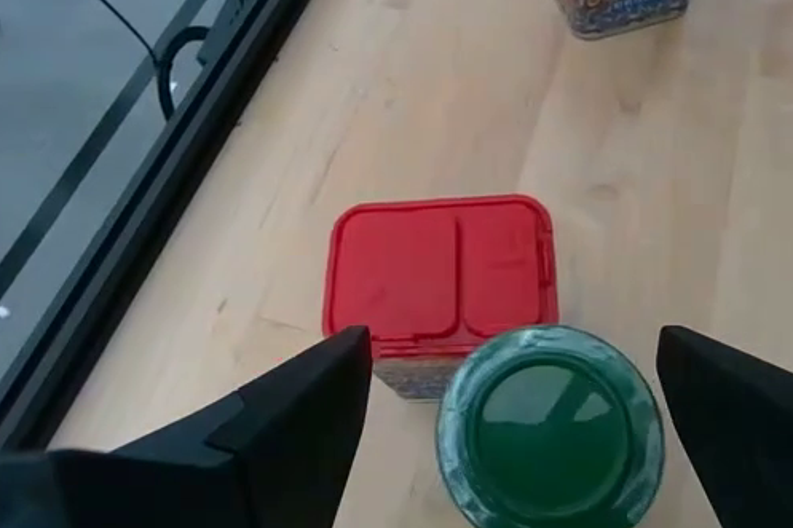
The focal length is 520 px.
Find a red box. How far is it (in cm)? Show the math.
Position in the image: (436, 286)
Edge pixels: (323, 305), (555, 291)
Span in the image = sqrt((555 - 323)^2 + (305 - 291)^2) = 232 px
Physical span: about 6.4 cm
Depth = focal length * physical span / span in the image = 520 * 6.4 / 232 = 14.3 cm
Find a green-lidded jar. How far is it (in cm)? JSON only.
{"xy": [549, 434], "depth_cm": 9.8}
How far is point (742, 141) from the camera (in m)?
0.242
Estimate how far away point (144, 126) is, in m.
1.448
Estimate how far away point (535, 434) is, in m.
0.098
